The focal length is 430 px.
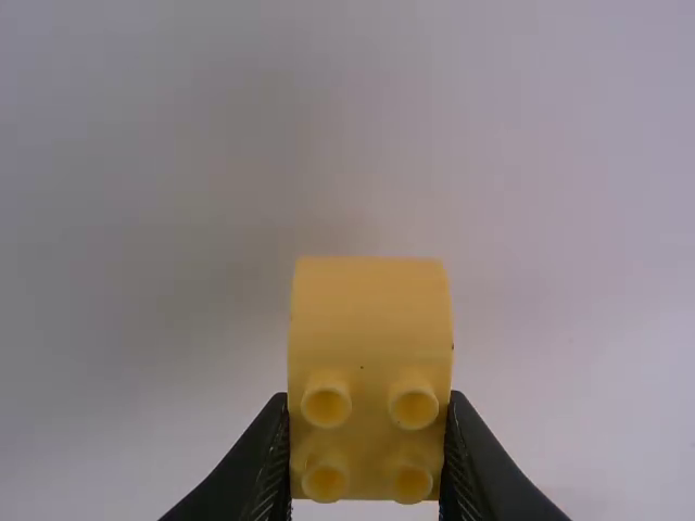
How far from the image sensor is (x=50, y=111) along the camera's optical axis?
0.335ft

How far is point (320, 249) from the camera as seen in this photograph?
0.125 meters

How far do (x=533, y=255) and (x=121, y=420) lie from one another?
14.0cm

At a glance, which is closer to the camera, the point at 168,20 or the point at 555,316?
the point at 168,20

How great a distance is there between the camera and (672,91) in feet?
0.442

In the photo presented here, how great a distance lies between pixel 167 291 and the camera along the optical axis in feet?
0.392

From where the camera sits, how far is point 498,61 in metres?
0.121

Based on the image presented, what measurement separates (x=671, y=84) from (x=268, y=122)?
12.7 centimetres

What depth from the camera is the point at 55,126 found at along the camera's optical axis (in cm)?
10.3

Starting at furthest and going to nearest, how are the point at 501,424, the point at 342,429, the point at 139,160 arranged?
the point at 501,424, the point at 139,160, the point at 342,429

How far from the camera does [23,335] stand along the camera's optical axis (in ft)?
0.377

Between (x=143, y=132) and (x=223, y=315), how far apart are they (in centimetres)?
5.4

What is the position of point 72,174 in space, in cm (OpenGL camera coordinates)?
(-7.2, 2.3, -10.7)

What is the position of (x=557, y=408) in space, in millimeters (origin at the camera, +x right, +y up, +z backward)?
(77, -55, -161)

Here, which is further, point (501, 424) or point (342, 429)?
point (501, 424)

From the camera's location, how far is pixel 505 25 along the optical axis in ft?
0.389

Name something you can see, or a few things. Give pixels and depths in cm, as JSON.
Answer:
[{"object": "yellow block", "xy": [370, 380], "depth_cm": 8.3}]

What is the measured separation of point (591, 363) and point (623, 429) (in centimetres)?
3.9
